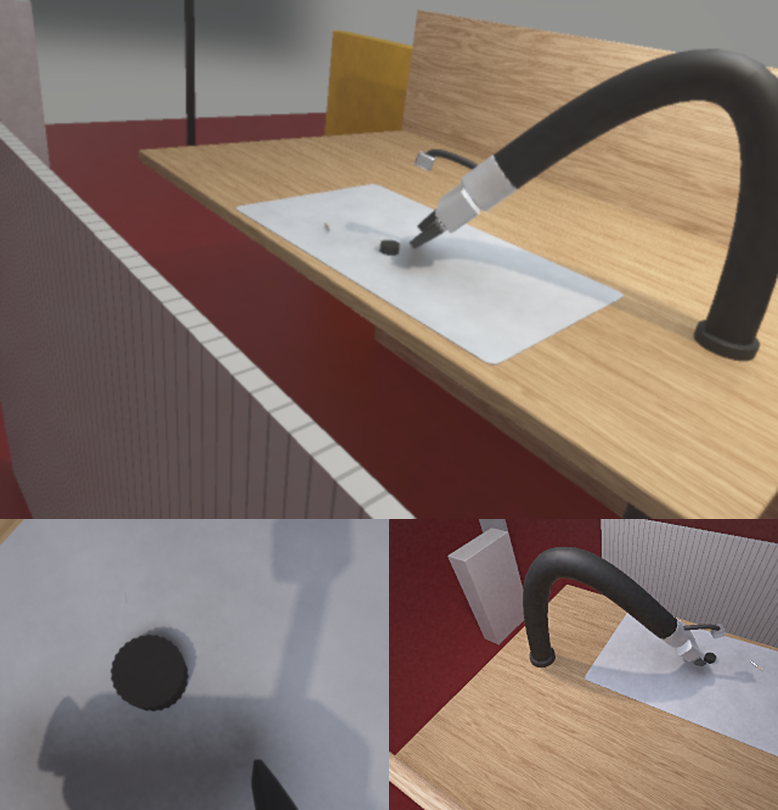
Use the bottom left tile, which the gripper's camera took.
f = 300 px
Q: What left/right and up/down correction puts the cap dead ahead of the jaws, in cm?
A: right 0.7 cm; up 1.5 cm
Q: Along the line the hand is pointing, how far ahead of the fingertips does the cap lie, in cm?
A: 4.6 cm
